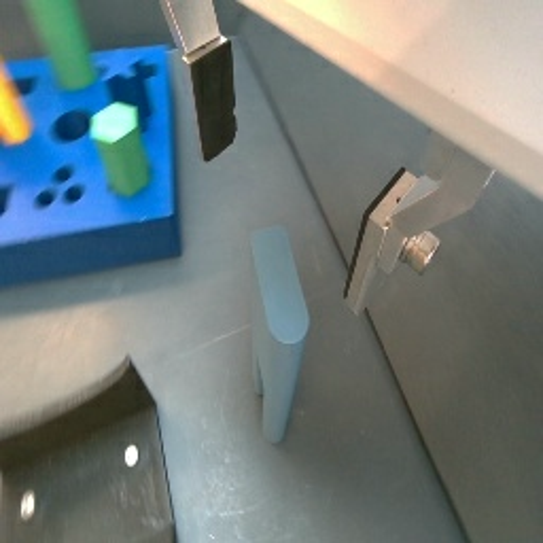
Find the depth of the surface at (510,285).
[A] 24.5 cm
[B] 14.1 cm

[A]

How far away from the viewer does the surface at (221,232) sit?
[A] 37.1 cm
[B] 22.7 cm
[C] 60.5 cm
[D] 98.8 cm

[A]

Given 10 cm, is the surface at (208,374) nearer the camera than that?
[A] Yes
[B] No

[B]

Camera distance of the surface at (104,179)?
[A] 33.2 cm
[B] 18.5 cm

[A]

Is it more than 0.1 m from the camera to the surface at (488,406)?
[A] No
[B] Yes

[B]

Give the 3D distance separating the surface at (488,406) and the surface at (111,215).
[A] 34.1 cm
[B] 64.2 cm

[A]

